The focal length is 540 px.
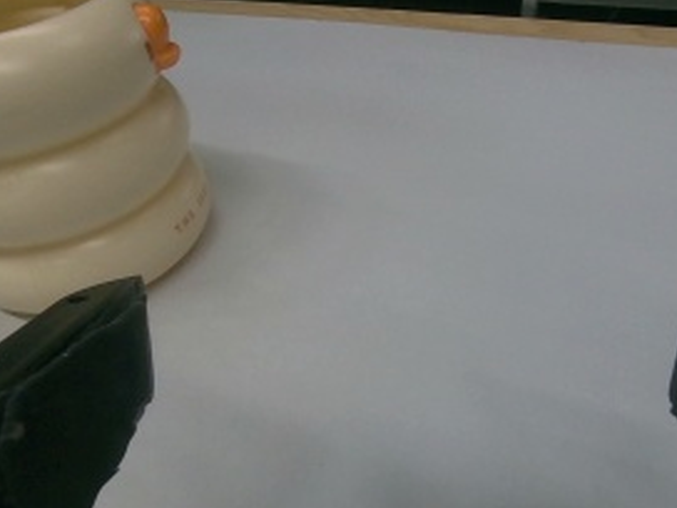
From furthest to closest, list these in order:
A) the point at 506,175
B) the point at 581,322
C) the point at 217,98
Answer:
the point at 217,98, the point at 506,175, the point at 581,322

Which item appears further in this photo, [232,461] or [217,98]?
[217,98]

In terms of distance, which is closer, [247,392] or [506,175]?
[247,392]

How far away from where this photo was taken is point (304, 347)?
0.18m

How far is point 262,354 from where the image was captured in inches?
7.27

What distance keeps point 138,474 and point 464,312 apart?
0.12 m

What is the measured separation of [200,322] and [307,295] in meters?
0.04

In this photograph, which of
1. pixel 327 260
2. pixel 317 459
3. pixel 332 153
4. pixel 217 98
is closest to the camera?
pixel 317 459

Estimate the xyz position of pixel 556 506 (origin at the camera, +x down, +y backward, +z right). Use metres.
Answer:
(0.066, -0.137, 0.057)

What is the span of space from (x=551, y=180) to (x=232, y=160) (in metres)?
0.16

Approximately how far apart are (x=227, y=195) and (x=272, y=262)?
5.7 cm

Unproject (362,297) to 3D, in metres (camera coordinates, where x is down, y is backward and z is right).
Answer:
(0.016, -0.201, 0.009)

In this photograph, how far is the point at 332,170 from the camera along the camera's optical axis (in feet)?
0.88

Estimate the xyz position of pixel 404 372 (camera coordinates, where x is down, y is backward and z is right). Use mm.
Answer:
(38, -174, 21)

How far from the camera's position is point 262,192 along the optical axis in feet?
0.85

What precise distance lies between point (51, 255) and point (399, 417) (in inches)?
5.06

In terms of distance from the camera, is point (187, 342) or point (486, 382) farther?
point (187, 342)

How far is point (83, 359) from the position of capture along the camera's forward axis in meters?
0.07

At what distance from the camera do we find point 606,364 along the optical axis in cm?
16.7

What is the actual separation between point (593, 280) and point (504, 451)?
0.264 ft

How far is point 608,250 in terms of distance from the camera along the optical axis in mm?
207

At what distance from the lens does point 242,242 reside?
0.760ft

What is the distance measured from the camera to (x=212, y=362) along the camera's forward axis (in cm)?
18.4
